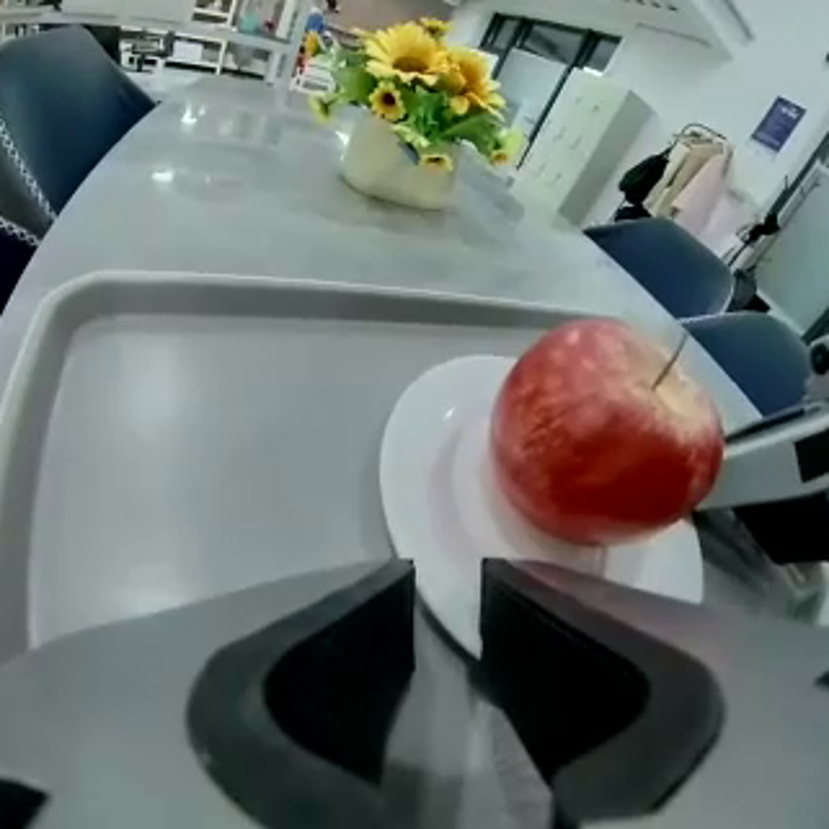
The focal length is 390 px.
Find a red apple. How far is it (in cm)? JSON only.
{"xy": [603, 453], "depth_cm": 10.1}
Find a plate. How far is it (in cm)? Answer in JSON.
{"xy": [448, 517], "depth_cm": 13.1}
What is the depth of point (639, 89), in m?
3.170
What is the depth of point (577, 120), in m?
3.404
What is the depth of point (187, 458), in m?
0.114
